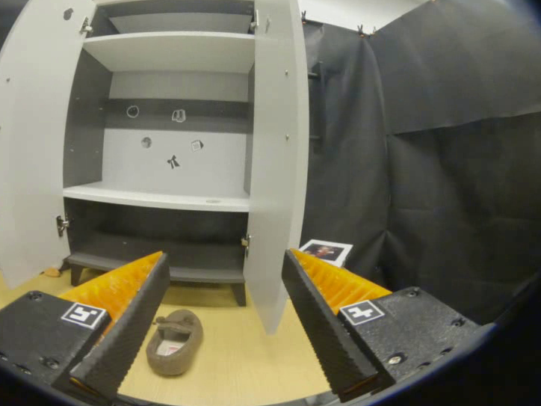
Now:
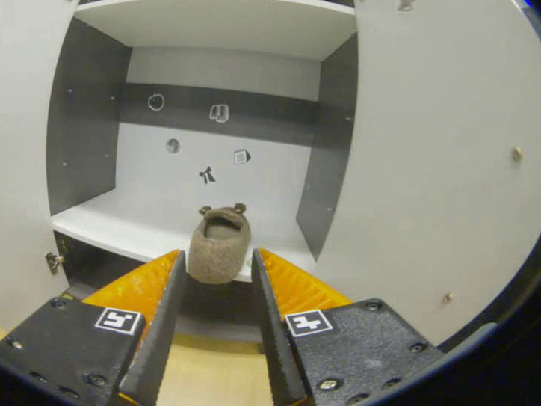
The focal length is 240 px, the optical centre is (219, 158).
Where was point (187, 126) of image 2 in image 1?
[156, 127]
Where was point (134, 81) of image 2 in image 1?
[115, 96]
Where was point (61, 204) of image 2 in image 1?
[69, 182]
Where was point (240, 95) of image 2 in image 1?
[193, 102]
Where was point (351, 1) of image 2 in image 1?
[254, 32]
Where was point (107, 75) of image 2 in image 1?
[97, 92]
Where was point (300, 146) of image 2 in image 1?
[239, 134]
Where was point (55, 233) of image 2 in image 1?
[65, 199]
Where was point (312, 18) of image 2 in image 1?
[235, 46]
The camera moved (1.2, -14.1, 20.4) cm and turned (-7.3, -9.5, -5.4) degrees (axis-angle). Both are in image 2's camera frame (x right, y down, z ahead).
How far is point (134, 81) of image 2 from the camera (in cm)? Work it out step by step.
In image 1: (115, 96)
Lens distortion: too large to triangulate
Depth by eye ≈ 56.3 cm
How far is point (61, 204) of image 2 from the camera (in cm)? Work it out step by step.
In image 1: (69, 182)
Lens distortion: too large to triangulate
Depth by eye ≈ 39.5 cm
